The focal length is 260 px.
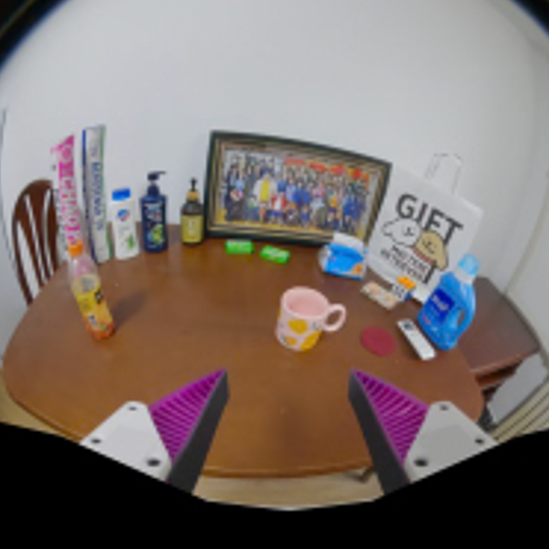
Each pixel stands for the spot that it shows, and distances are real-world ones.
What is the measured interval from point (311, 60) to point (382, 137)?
0.38 meters

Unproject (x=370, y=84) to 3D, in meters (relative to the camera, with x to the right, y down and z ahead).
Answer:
(0.317, -0.660, 0.657)

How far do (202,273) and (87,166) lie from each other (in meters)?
0.45

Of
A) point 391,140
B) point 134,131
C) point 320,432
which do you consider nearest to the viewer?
point 320,432

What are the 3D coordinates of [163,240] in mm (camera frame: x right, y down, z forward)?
(-333, -101, 719)

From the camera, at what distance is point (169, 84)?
1.991ft

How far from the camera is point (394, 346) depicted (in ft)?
1.82

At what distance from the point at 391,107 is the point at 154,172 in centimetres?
81.0

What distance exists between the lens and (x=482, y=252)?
110.1 cm

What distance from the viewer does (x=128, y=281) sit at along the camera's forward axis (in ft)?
1.98

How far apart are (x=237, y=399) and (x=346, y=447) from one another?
20.4 centimetres

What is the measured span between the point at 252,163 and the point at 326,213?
0.30 m

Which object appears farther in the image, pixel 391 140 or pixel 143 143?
pixel 391 140

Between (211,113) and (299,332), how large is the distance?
709 millimetres

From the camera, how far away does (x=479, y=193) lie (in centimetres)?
90.2

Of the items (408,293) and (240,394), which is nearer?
(240,394)

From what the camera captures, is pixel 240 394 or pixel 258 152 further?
pixel 258 152

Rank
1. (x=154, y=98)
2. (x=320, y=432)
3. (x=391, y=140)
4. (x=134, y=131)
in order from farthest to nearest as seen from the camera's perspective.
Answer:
(x=391, y=140)
(x=134, y=131)
(x=154, y=98)
(x=320, y=432)

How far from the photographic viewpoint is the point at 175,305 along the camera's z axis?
571 mm

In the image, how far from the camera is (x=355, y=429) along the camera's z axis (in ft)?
1.22

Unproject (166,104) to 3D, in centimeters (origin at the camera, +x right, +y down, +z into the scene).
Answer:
(-36.3, -55.2, 64.9)

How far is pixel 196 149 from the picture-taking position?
757 millimetres

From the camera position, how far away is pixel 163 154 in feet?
2.46
